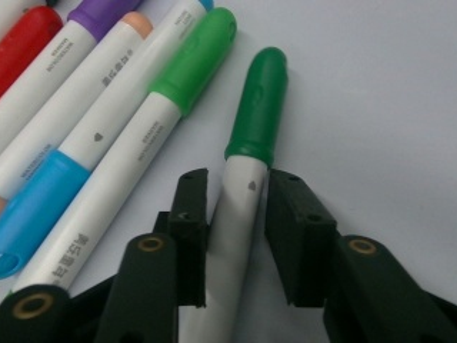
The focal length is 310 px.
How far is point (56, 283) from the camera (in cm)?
10.1
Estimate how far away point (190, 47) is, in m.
0.120
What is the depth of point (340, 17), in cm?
13.7
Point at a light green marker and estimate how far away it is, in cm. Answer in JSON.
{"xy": [190, 65], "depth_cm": 11.8}
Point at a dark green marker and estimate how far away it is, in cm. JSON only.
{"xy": [257, 100], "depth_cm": 10.1}
